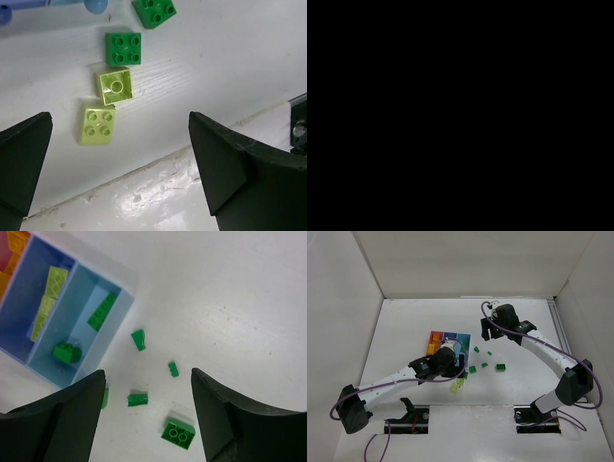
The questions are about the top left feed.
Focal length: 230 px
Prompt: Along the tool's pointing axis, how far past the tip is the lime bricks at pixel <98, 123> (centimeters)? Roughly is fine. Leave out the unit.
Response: 4

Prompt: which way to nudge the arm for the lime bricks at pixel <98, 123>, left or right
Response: left

